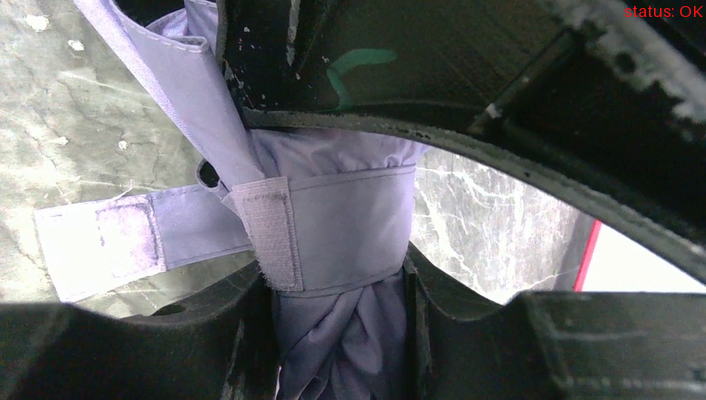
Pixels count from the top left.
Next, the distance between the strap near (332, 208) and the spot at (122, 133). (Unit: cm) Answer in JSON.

{"result_cm": 7.3}

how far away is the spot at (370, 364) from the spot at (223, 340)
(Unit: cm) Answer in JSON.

{"result_cm": 4.4}

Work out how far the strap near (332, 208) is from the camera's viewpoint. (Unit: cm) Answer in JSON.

{"result_cm": 9.1}

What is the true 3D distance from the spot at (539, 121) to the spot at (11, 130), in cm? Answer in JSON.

{"result_cm": 12.7}

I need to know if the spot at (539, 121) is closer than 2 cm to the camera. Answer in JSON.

{"result": false}

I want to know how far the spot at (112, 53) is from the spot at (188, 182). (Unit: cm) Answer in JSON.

{"result_cm": 4.4}

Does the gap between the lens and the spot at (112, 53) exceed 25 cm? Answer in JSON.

{"result": false}

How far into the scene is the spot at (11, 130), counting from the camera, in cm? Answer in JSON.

{"result_cm": 9.5}

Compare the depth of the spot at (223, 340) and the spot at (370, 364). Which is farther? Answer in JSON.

{"result": "spot at (370, 364)"}

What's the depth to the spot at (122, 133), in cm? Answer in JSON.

{"result_cm": 11.0}

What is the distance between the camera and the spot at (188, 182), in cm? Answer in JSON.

{"result_cm": 12.5}

